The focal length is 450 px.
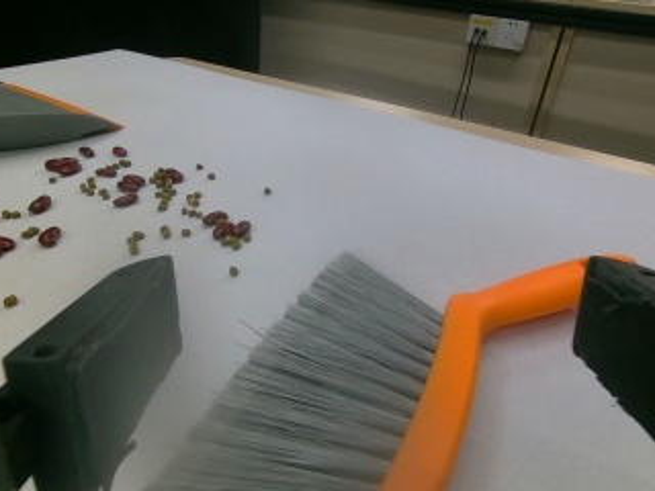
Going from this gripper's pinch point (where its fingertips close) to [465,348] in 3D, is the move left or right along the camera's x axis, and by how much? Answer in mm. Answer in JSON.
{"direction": "right", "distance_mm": 42}

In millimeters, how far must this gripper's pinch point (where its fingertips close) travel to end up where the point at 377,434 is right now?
66

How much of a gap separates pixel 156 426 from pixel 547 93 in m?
1.451

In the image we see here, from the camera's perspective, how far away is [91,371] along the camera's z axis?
0.204 feet

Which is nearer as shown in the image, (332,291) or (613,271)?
(613,271)

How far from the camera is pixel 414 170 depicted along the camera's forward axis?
0.342 meters

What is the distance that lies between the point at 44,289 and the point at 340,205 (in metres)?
0.168

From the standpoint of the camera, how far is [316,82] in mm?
1632

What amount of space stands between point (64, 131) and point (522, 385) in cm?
36.0

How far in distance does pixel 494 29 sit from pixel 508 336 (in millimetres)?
1344

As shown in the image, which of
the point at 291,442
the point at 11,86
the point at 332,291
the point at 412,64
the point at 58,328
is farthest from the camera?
the point at 412,64

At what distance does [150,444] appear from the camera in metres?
0.148

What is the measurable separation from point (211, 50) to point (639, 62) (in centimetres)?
116.8

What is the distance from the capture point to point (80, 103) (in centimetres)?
43.6

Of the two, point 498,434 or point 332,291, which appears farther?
point 332,291

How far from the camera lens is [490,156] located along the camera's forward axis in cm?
37.4

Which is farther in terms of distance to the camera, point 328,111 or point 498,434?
point 328,111

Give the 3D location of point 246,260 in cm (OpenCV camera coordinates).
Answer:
(-4.2, 0.8, 23.4)

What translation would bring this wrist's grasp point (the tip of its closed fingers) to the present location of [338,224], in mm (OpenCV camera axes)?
(-4, -19, 158)

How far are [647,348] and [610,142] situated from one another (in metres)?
1.476

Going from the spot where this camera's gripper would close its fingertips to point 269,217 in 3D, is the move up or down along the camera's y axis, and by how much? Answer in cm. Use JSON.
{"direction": "up", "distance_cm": 2.3}

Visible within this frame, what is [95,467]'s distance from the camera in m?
0.061

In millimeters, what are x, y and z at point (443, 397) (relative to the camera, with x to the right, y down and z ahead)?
(39, 51, 148)

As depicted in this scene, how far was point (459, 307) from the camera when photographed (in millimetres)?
188

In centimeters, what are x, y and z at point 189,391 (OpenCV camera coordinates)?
(-5.1, 5.4, 16.5)

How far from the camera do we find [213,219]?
26.1 centimetres

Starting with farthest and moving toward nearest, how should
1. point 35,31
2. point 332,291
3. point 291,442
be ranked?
point 35,31
point 332,291
point 291,442
